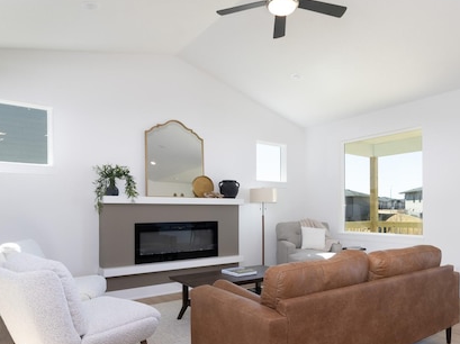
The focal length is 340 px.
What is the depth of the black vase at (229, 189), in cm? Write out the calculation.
Edges: (218, 187), (239, 187)
Physical size ≈ 32.9 cm
Size in pixels = 239 − 218 = 21 px
Distance = focal length × physical size / size in pixels = 340 × 32.9 / 21 = 532.7 cm
